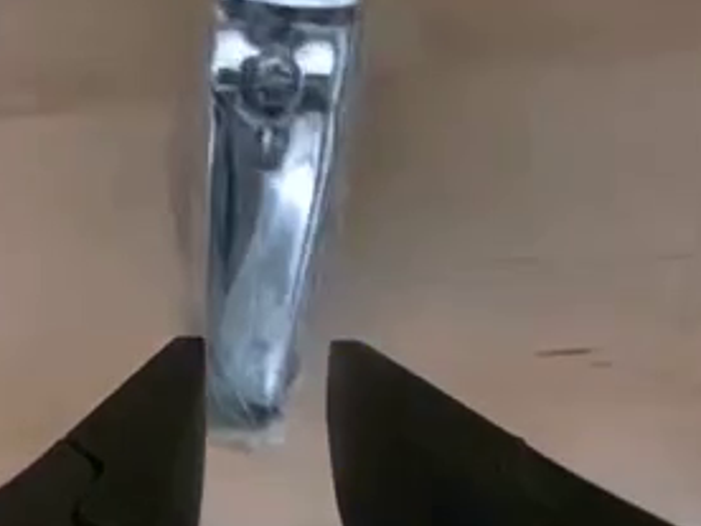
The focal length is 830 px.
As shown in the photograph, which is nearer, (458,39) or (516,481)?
(516,481)

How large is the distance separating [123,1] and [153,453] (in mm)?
50

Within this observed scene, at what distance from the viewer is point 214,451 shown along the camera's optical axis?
153 millimetres

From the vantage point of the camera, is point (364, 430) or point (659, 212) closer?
point (364, 430)

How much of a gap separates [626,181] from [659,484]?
0.249 feet

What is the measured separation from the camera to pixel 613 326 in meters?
0.133

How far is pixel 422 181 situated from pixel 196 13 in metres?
0.037

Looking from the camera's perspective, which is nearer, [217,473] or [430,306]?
[430,306]

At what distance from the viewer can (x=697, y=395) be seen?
0.479 ft

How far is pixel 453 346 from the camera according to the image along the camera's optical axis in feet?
0.442

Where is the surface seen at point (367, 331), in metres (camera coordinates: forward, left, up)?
(0.131, -0.002, -0.010)

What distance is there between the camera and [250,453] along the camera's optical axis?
0.506ft

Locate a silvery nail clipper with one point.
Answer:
[265, 285]

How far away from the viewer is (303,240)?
106 millimetres

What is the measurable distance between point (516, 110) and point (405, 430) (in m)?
0.044

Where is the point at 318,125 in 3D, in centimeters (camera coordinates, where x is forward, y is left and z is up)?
(9.6, 0.4, 1.6)

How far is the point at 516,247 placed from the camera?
4.72 inches

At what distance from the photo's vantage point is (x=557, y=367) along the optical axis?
139 mm
